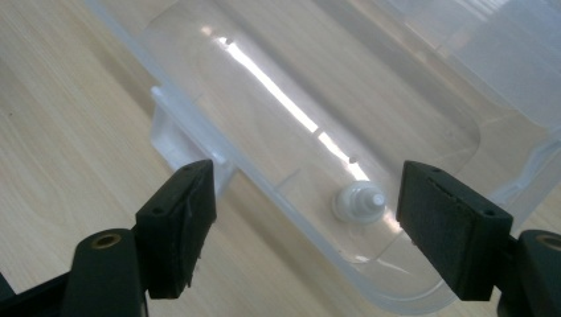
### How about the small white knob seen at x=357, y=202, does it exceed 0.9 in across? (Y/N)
Y.

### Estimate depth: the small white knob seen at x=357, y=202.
Approximately 24.8 cm.

